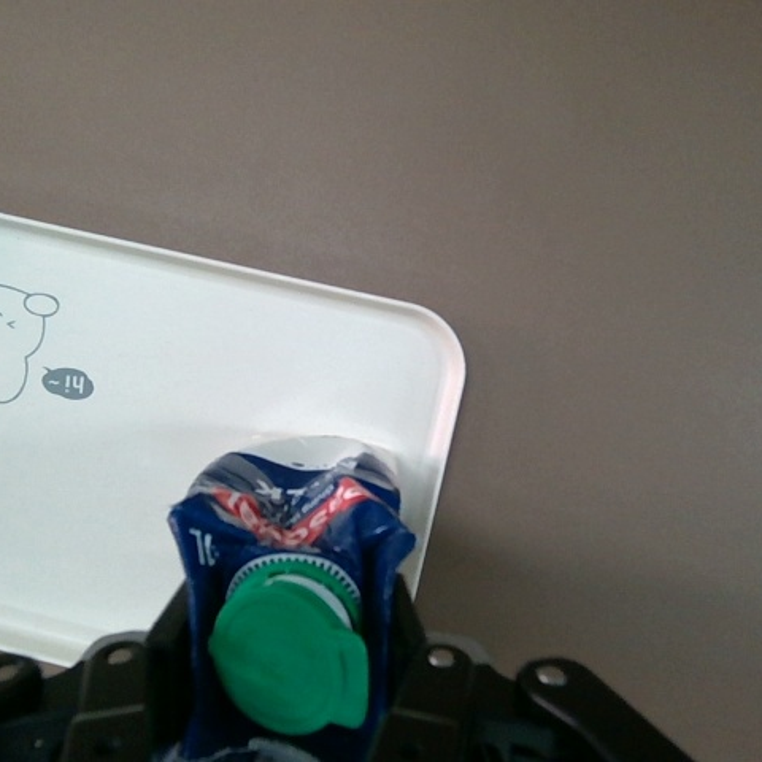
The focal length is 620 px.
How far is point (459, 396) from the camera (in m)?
0.313
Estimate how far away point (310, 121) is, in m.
0.324
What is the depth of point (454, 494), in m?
0.321
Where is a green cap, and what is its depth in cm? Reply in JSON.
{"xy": [289, 654], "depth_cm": 11.9}
